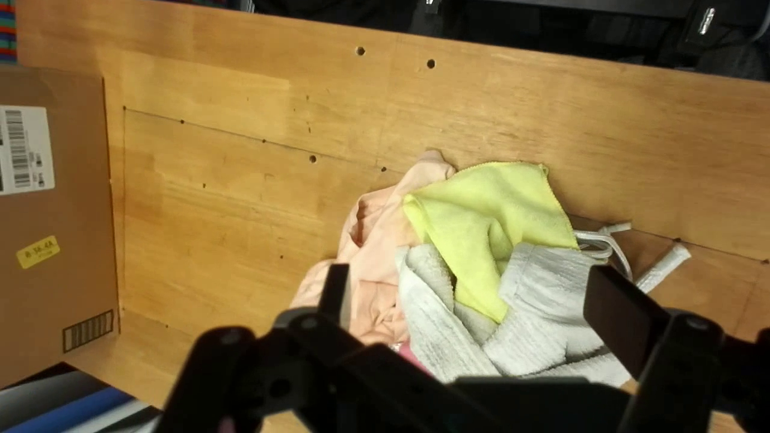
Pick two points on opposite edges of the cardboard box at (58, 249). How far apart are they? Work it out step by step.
Real span ≈ 39.0 cm
Edge pixels: (58, 71), (58, 361)
Apparent span = 361 - 71 = 290 px
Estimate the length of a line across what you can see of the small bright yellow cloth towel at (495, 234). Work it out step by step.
Real span ≈ 11.8 cm
Edge pixels: (446, 262), (556, 200)
Apparent span = sqrt((556 - 446)^2 + (262 - 200)^2) = 126 px
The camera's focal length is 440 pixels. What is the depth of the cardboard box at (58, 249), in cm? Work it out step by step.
Distance from the camera = focal length * real span / apparent span = 440 * 39.0 / 290 = 59.2 cm
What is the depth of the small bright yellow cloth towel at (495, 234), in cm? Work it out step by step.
Distance from the camera = focal length * real span / apparent span = 440 * 11.8 / 126 = 41.2 cm
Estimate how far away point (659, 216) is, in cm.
40.5
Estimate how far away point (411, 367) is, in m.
0.090
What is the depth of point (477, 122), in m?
0.447
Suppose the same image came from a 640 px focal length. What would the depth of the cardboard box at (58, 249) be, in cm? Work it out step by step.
Distance from the camera = focal length * real span / apparent span = 640 * 39.0 / 290 = 86.1 cm
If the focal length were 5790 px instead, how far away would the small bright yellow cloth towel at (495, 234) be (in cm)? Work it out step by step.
Distance from the camera = focal length * real span / apparent span = 5790 * 11.8 / 126 = 542.2 cm
